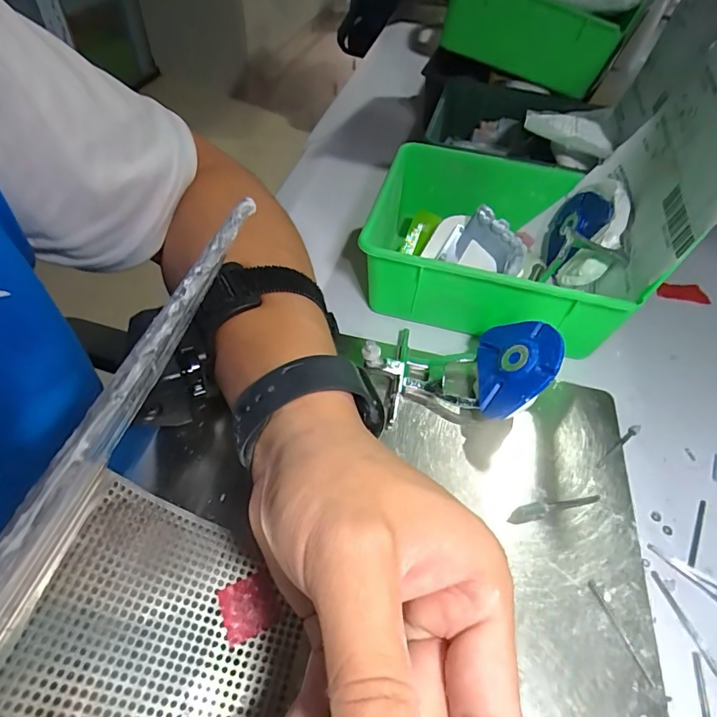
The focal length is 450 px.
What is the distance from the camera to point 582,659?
0.642ft

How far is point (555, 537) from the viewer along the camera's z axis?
227mm

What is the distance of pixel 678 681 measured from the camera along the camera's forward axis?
19.4 centimetres

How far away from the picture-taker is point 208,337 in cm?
22.8

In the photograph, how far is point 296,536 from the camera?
0.13 metres

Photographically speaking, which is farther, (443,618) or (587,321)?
(587,321)

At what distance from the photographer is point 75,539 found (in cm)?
16.3

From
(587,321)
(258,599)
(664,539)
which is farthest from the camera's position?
(587,321)

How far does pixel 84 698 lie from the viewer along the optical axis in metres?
0.15

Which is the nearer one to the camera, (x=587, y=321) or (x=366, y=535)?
(x=366, y=535)

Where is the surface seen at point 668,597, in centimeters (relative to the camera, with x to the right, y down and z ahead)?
(15.0, 11.6, 21.6)

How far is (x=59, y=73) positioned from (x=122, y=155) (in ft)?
0.14

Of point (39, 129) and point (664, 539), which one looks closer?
point (39, 129)

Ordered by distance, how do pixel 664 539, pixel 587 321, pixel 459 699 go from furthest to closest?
pixel 587 321
pixel 664 539
pixel 459 699

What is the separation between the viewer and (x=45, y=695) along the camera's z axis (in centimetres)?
14.5

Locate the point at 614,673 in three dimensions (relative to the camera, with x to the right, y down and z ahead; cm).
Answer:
(11.1, 13.6, 19.4)

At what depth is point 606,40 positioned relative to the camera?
1.359ft

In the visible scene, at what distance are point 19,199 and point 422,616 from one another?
253 mm

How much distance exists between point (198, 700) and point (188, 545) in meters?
0.06

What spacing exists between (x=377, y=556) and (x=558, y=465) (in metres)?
0.17

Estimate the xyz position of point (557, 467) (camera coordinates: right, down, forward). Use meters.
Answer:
(0.112, 0.062, 0.253)

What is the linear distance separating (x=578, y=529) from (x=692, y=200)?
18.4 centimetres

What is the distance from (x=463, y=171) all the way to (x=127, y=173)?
0.25 m
